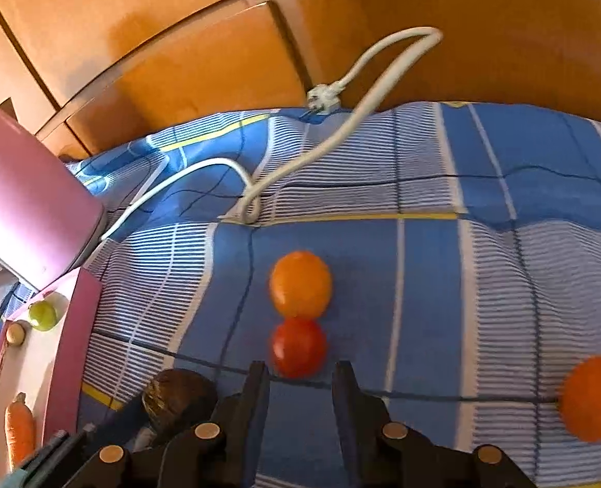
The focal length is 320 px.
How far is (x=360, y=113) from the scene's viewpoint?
0.452ft

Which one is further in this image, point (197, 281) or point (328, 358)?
point (197, 281)

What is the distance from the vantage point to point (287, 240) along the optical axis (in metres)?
0.205

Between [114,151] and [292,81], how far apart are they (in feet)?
0.881

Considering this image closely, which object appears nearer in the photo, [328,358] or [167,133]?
[328,358]

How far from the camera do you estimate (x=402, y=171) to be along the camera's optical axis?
22.8 centimetres

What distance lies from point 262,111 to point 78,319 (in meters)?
0.273

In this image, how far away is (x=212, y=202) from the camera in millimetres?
271

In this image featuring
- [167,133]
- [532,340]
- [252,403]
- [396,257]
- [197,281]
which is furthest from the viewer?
[167,133]

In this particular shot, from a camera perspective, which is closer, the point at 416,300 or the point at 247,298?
the point at 416,300

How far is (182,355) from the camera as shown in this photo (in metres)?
0.179

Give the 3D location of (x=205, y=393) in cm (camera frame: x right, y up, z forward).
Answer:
(-4.9, -7.4, 14.3)

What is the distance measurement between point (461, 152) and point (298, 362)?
19.8cm

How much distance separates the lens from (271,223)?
0.220m

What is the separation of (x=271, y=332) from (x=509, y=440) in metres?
0.137

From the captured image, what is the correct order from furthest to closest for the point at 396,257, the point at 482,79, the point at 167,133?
the point at 167,133 → the point at 482,79 → the point at 396,257

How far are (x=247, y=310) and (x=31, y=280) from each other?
0.290 metres

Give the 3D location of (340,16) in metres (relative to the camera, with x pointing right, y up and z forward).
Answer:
(0.037, 0.215, 0.240)

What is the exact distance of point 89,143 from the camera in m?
0.413

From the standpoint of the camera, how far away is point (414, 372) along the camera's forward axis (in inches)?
5.36

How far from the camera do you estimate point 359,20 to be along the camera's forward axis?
0.239 meters

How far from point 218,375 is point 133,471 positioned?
0.356 feet

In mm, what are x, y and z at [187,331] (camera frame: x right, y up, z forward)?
(-73, -55, 190)
